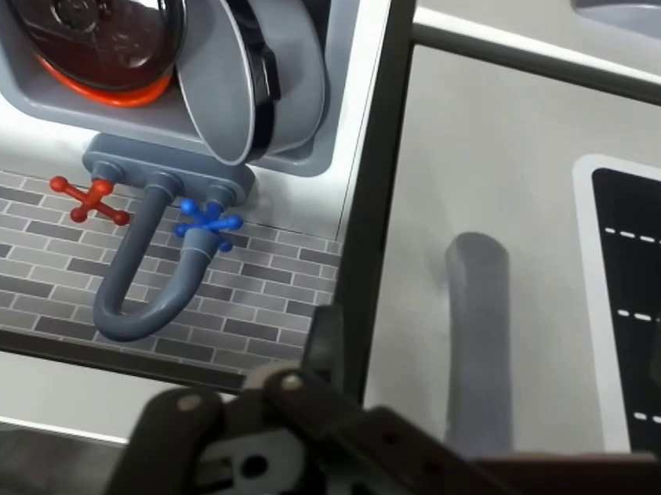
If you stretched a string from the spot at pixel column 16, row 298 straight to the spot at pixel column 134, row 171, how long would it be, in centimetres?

13.6 centimetres

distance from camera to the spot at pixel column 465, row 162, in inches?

9.0 inches

